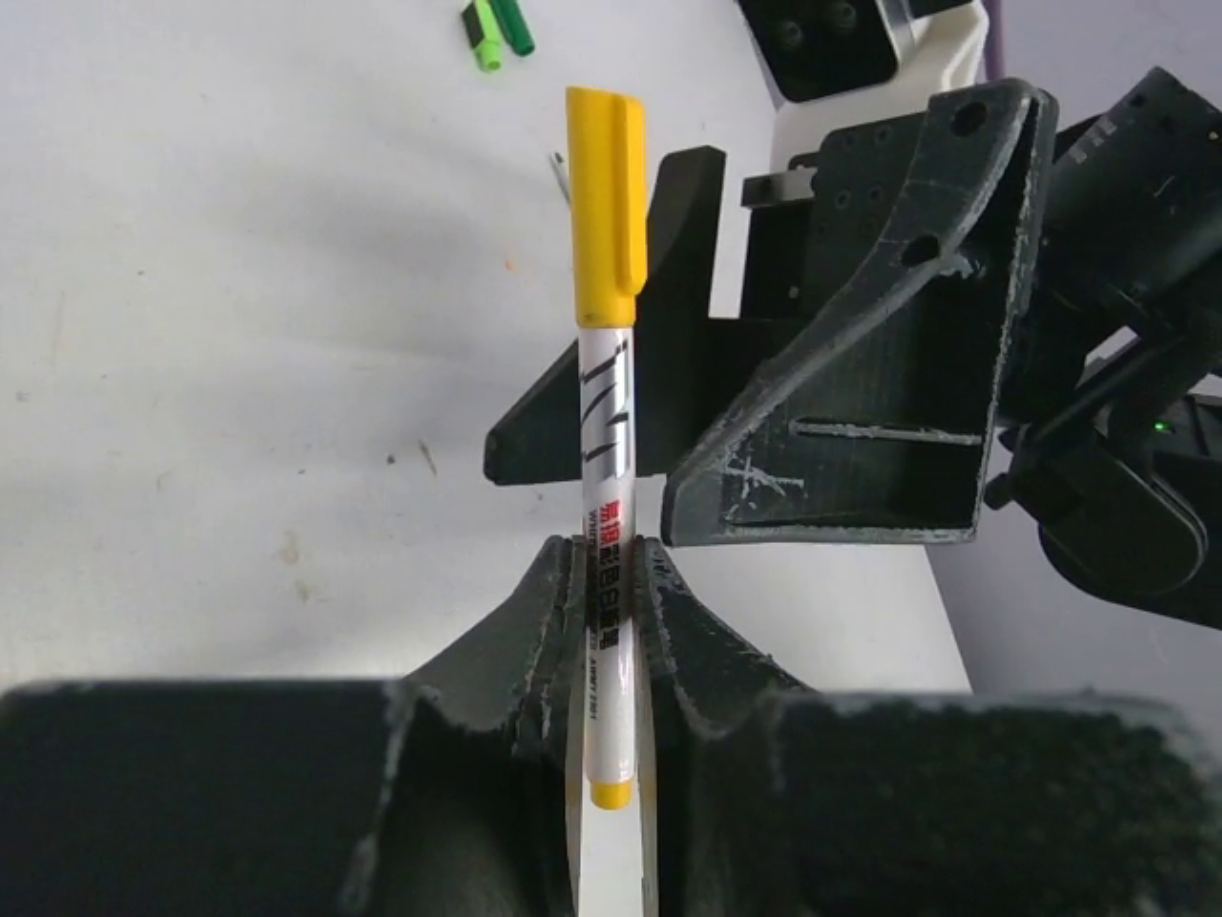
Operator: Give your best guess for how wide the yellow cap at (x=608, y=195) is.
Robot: 0.013 m wide.
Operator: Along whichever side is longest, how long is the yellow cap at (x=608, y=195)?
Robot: Looks like 0.038 m.
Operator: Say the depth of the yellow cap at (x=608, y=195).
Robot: 0.126 m or so.
